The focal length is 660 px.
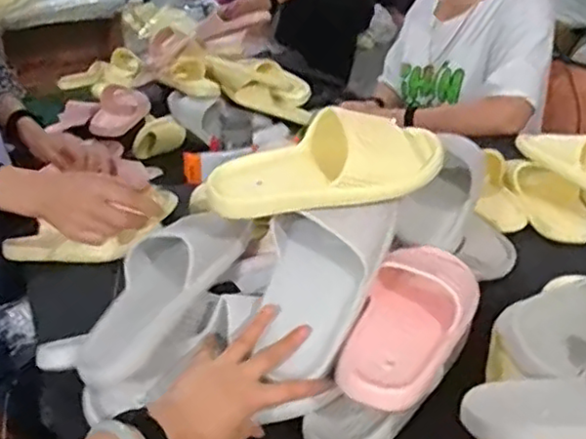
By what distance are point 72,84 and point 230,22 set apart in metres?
0.571

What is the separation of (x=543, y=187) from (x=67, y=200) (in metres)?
0.762

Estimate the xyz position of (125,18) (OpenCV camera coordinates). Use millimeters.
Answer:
(-601, -721, 2349)

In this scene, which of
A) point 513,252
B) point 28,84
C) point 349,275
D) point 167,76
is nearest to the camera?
point 349,275

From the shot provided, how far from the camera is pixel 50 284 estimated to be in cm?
94.9

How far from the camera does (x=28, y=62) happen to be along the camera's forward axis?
2.247 m

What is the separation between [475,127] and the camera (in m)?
1.428

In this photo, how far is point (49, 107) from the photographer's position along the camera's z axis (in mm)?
2061

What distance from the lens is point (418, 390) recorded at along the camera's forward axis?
0.599 m

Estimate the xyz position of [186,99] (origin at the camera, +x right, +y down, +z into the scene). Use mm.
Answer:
(-259, -287, 1584)

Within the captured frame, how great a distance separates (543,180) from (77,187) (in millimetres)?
770

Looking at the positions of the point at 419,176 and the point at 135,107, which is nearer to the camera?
the point at 419,176

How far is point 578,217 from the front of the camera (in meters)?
1.046

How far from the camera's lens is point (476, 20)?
1.525 meters

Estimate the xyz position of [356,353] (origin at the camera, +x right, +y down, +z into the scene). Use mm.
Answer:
(59, 127, 631)

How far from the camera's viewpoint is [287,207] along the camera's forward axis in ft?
2.126

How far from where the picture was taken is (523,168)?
1.146 meters

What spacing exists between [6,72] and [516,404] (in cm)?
96.3

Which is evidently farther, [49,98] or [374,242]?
[49,98]

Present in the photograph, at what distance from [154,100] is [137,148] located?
0.125 metres

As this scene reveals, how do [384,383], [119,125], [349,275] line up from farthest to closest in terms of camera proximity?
[119,125] → [349,275] → [384,383]

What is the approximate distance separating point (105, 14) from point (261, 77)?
74.4 cm

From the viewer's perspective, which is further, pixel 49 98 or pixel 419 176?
pixel 49 98
